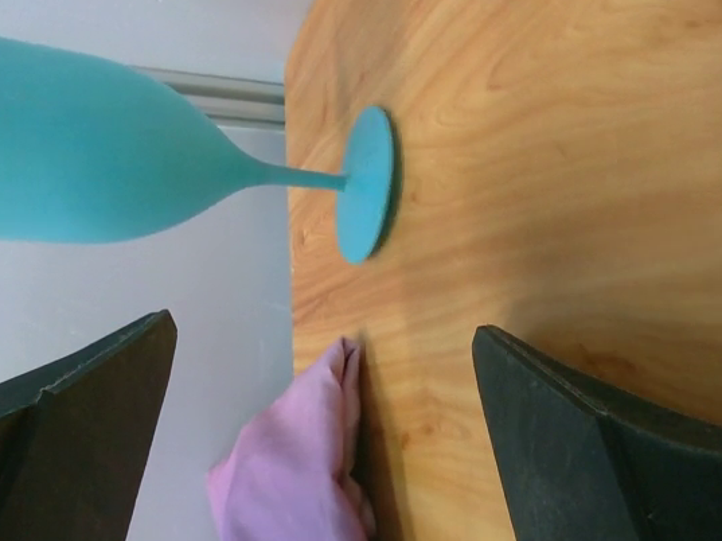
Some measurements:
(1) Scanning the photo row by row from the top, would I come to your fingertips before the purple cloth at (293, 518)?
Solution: yes
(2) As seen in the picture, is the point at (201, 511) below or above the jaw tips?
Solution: below
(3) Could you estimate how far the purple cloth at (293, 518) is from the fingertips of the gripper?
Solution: 4.9 in
